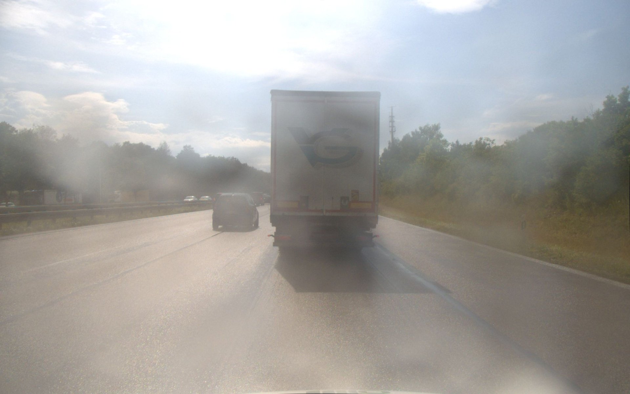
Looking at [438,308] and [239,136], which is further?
[239,136]

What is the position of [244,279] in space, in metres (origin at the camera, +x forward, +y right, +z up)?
(9.59, -1.36, -1.48)

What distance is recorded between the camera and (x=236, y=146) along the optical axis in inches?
473

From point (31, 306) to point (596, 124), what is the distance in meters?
29.4

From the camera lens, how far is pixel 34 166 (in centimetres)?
7879

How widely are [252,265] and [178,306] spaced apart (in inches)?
183

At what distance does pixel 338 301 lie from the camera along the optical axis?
779 cm

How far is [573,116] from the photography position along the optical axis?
30.9m

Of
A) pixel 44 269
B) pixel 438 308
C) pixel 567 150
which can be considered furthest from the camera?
pixel 567 150

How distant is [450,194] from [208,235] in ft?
117

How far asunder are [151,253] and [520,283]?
29.8 feet

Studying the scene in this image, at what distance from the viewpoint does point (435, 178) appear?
189ft

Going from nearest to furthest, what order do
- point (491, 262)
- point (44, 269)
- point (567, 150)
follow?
point (44, 269)
point (491, 262)
point (567, 150)

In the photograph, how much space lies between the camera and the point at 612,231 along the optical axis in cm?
2122

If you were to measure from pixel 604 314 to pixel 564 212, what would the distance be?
886 inches

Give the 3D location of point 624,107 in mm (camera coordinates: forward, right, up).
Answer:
(30281, 17399, 4697)

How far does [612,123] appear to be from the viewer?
95.2ft

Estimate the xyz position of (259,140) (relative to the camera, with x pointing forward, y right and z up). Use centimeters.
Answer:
(1204, -139, 116)

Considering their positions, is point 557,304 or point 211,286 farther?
point 211,286

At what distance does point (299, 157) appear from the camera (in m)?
12.2

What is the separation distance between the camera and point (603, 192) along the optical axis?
25001 millimetres

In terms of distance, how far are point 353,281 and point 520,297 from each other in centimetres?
284
